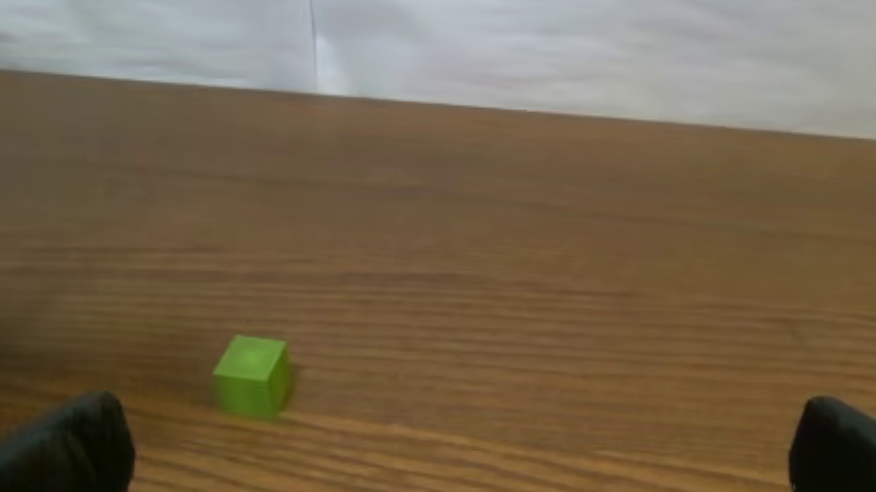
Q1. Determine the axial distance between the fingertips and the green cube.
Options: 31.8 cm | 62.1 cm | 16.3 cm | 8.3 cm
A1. 16.3 cm

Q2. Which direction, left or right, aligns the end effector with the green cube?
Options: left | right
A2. left

